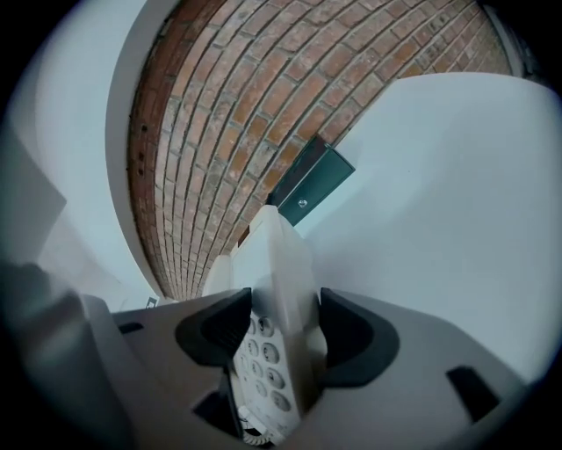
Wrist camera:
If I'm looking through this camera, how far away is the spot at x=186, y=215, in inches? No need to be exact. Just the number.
21
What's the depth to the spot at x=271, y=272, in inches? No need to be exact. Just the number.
3
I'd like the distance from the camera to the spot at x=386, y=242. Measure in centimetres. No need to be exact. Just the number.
13
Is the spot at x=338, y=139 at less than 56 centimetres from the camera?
yes
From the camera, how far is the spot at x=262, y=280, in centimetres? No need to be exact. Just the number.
9
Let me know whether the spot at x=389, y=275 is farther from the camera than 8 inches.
no
